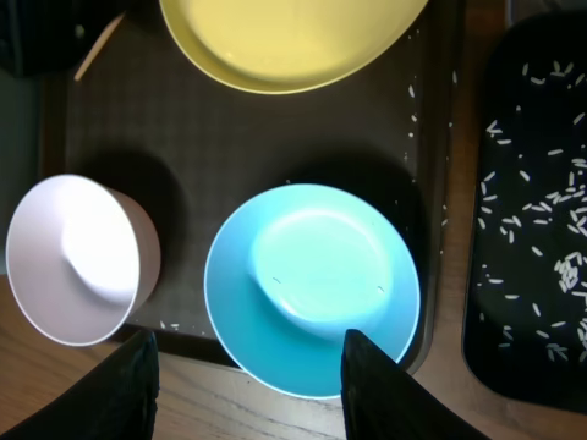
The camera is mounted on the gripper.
> Taking the light blue bowl seen at (312, 270) as the reference point, is the black tray seen at (190, 142) to the right or to the left in the picture?
(A) left (B) right
A
> From the camera's view, does the yellow plate seen at (270, 47) sit left or right of the gripper?
(A) left (B) right
B
> The black tray seen at (190, 142) doesn't move. Which direction in the frame, up or down, does the yellow plate seen at (270, 47) have to travel to reach it?
(A) up (B) down
B
> Would 33 centimeters of travel straight ahead put the fingertips short of the black tray seen at (190, 142)?
(A) Yes (B) No
B
